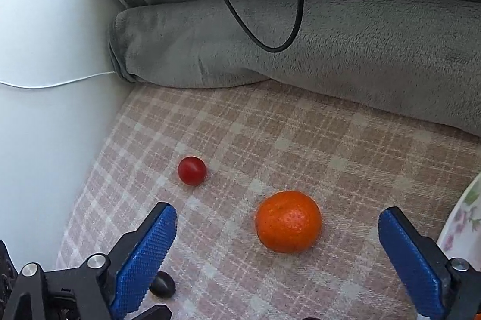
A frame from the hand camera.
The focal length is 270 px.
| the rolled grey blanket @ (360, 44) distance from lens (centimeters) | 15.2 |
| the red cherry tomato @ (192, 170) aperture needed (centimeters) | 2.7 |
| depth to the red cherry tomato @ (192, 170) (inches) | 8.4 |
